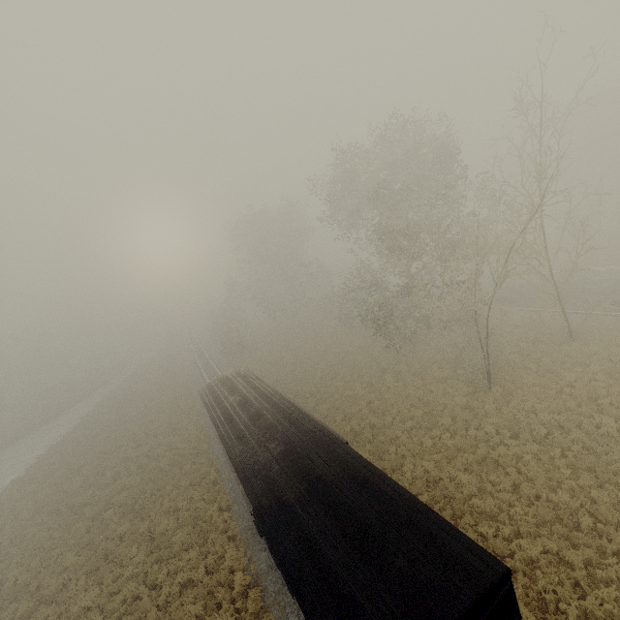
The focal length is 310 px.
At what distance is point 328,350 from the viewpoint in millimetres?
33250

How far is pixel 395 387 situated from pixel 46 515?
27.0 m

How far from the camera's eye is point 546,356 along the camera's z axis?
19.6 metres

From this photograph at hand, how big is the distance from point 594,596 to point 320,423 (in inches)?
362

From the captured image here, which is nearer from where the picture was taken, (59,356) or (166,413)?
(166,413)

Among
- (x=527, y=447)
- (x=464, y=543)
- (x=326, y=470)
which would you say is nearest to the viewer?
(x=464, y=543)

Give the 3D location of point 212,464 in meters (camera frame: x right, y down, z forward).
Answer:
(-6.73, 10.68, 21.42)

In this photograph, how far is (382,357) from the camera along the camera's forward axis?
27734 mm

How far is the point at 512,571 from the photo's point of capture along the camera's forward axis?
33.4 ft

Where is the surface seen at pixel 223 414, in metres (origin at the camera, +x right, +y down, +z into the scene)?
(-4.39, 5.27, 15.69)

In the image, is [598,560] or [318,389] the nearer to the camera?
[598,560]

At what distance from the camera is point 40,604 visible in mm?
15594

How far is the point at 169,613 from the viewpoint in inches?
498

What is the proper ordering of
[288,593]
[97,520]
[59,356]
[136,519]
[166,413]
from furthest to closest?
[59,356] > [166,413] > [97,520] > [136,519] > [288,593]

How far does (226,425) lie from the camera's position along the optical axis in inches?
568

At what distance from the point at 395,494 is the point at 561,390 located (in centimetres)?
1473

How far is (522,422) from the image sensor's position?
14.9 metres

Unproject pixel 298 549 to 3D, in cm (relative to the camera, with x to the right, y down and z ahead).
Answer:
(-26, 569, 735)

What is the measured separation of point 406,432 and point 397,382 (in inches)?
240

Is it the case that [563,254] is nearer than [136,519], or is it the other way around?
[136,519]
